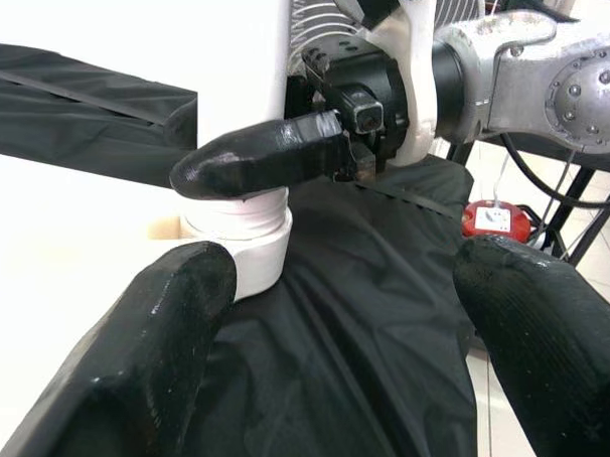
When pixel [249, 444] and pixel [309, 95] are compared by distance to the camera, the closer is pixel [249, 444].
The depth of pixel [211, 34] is 0.152 m.
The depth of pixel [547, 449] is 0.067 m.
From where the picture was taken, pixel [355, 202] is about 0.293 m away.
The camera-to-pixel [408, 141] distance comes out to 0.184 m.
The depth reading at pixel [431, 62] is 0.171 m.
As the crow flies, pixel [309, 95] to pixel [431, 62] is 0.054 m.
